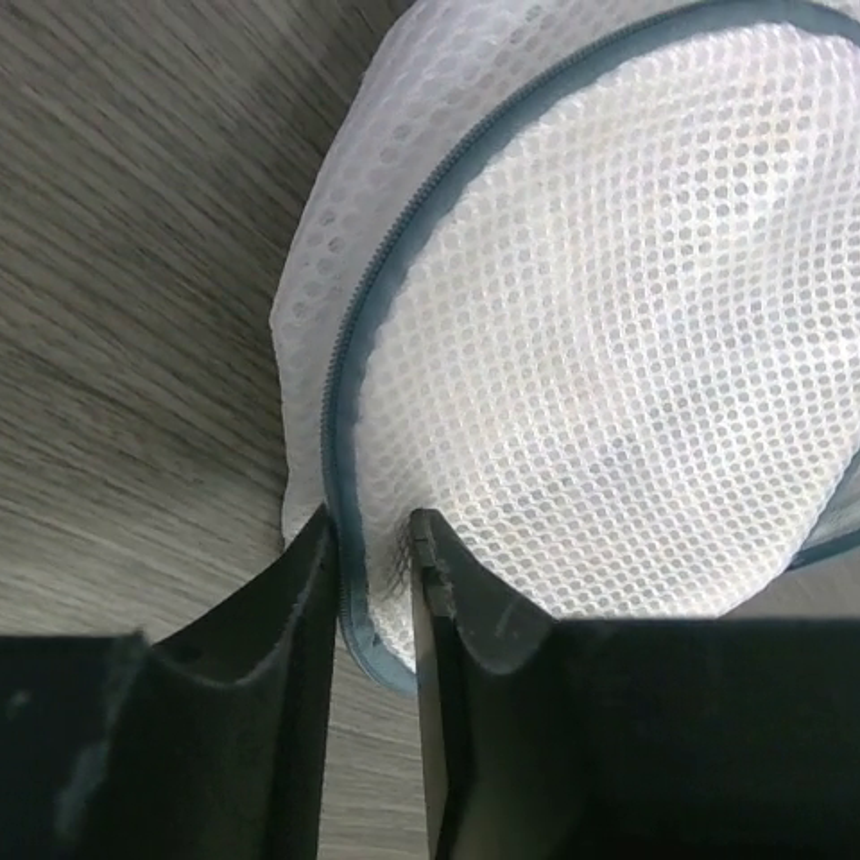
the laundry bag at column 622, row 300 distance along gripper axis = 3.3 cm.
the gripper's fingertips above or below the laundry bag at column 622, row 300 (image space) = Below.
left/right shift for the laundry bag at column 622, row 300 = 5.1 cm to the right.
